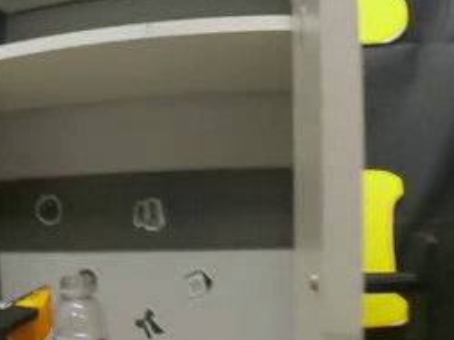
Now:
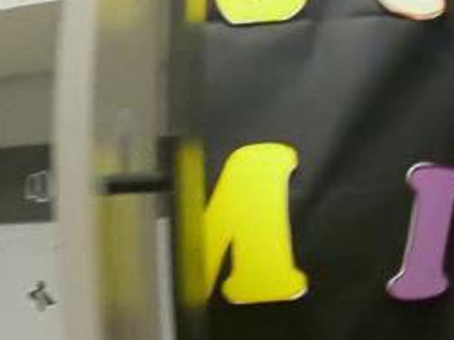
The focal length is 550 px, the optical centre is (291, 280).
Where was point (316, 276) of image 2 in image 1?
[417, 301]
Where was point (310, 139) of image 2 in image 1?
[416, 165]
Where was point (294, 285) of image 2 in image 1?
[397, 310]
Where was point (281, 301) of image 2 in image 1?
[386, 326]
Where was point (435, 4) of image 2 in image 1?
out of view
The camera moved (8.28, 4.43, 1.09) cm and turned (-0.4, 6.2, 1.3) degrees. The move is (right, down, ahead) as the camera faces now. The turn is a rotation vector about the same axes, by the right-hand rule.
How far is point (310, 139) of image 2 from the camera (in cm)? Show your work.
In image 1: (416, 165)
Lens distortion: too large to triangulate
Estimated depth ≈ 103.8 cm
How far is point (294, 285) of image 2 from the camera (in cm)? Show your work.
In image 1: (397, 310)
Lens distortion: too large to triangulate
Estimated depth ≈ 108.3 cm
